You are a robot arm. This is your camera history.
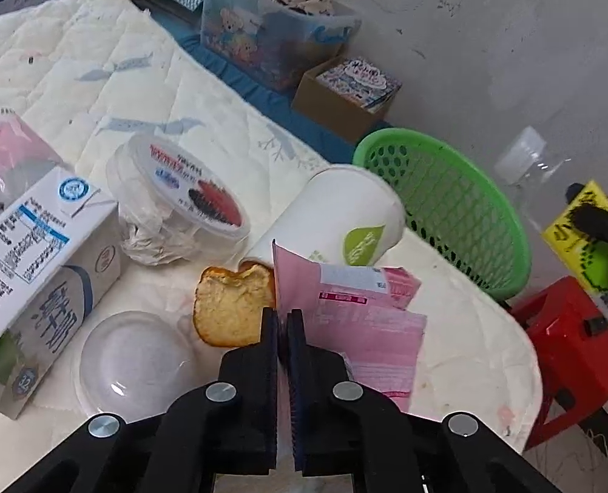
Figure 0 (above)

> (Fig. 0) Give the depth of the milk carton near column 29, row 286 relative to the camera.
About 11.1 centimetres.
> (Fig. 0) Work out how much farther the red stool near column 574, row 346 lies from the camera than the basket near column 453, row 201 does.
About 9.0 centimetres.
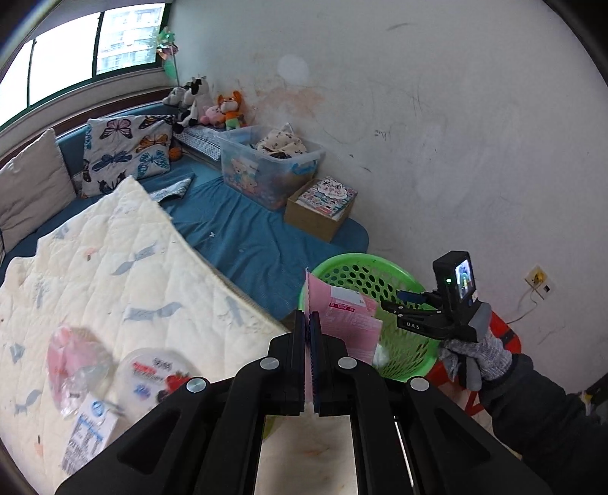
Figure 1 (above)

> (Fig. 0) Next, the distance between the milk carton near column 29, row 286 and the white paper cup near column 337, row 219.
About 15.0 centimetres.
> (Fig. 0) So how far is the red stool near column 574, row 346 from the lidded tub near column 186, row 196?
About 83.3 centimetres.
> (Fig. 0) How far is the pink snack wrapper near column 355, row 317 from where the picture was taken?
About 15.5 centimetres.
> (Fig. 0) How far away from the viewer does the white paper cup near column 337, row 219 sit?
About 19.6 centimetres.
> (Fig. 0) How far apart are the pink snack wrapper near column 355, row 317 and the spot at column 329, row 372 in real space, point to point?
About 6.4 centimetres.
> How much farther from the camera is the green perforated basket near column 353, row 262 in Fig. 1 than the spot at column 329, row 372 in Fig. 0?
36.6 centimetres.
